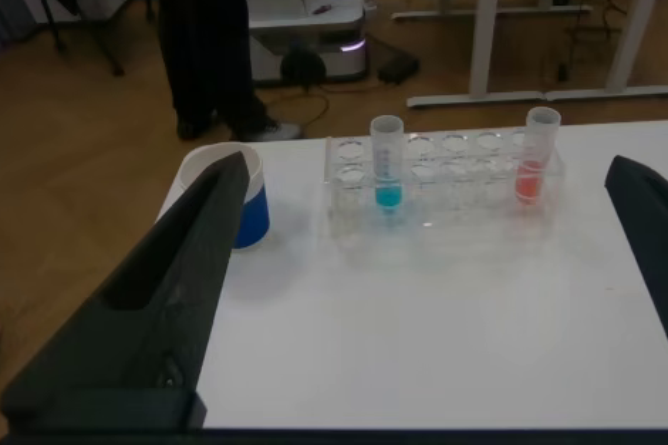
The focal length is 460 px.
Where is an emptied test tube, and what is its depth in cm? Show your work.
Pixel: (543, 118)
Opposite edges: (524, 202), (546, 106)
Size in pixels = sqrt((546 - 524)^2 + (202 - 106)^2) = 98 px
Physical size: about 10.1 cm
Depth = focal length * physical size / size in pixels = 460 * 10.1 / 98 = 47.4 cm
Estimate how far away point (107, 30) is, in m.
2.675
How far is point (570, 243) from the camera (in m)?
0.466
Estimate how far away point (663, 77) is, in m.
2.118
